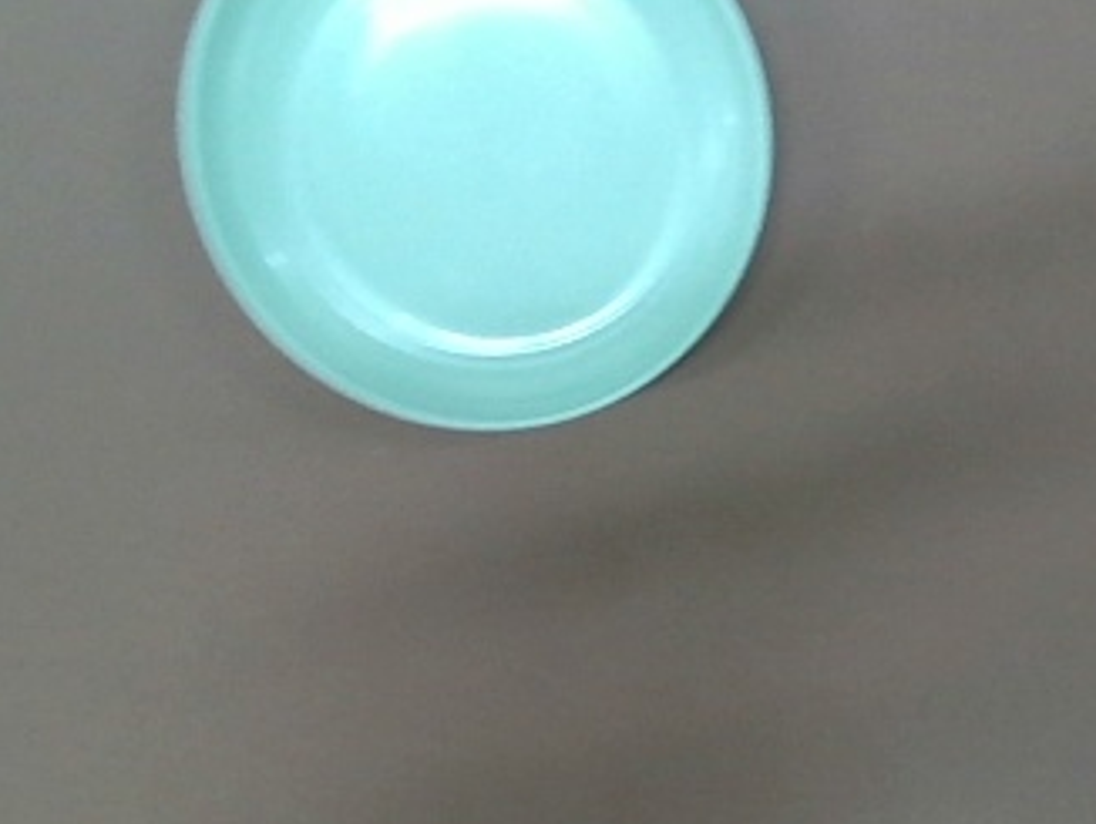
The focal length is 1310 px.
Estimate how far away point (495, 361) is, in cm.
47.8
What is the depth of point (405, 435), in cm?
49.4
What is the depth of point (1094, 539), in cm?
51.7
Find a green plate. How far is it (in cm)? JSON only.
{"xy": [475, 105], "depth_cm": 45.4}
